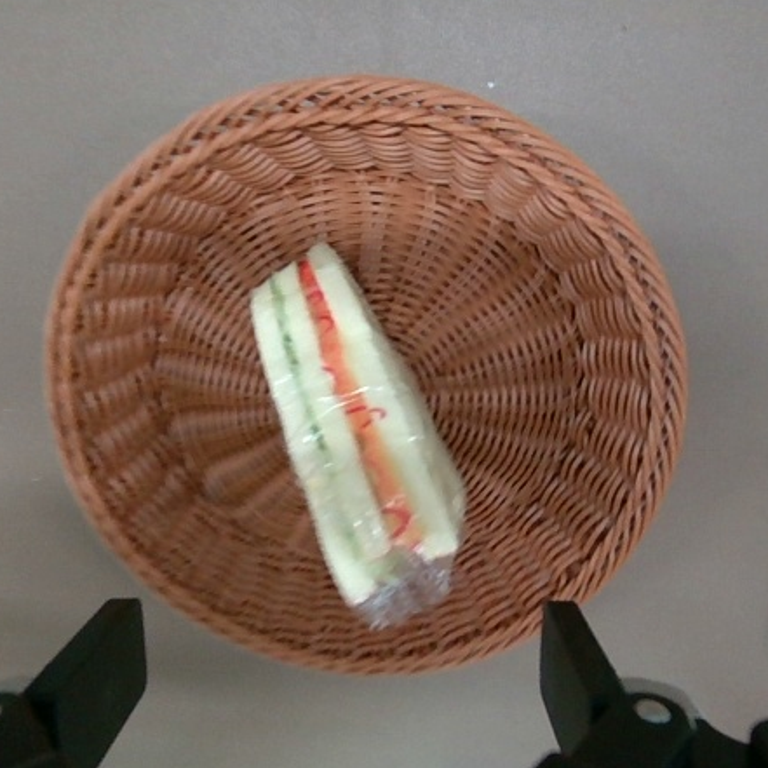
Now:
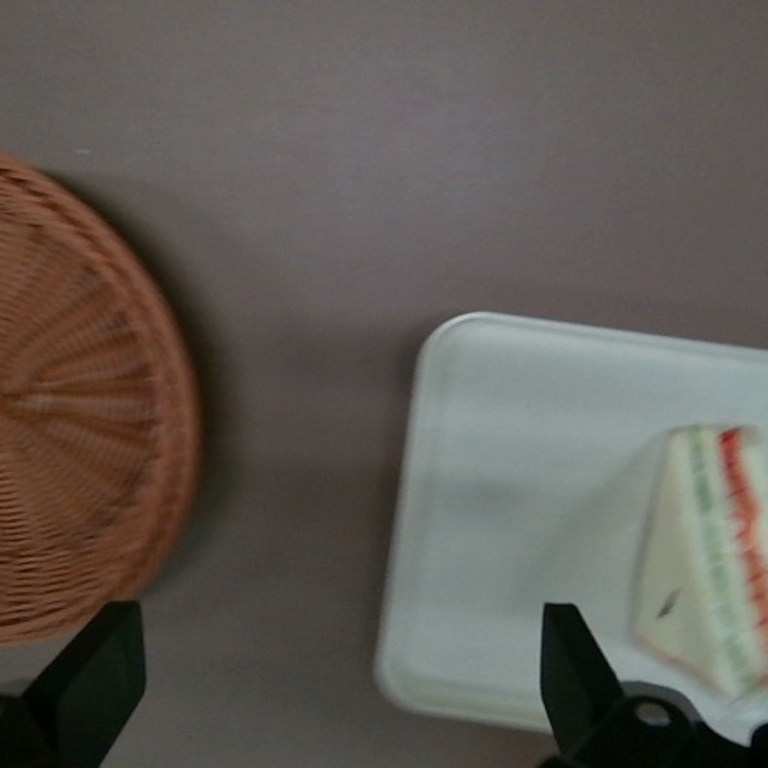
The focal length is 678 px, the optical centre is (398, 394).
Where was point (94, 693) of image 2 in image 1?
on the gripper
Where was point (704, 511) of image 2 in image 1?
out of view
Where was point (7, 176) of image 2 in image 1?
[481, 124]
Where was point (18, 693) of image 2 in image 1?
on the gripper
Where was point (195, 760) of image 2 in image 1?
hidden
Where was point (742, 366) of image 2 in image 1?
out of view
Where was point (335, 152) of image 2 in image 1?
out of view
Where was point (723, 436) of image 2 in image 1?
out of view
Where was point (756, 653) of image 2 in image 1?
out of view
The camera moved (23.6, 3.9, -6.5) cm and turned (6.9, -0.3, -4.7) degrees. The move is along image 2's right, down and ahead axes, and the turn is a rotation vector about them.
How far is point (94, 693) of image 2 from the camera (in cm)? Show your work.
In image 1: it moves with the camera, so can't triangulate
Depth by eye ≈ 12.4 cm
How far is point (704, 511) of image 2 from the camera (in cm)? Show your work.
In image 1: out of view, so can't triangulate
Depth by eye ≈ 37.1 cm
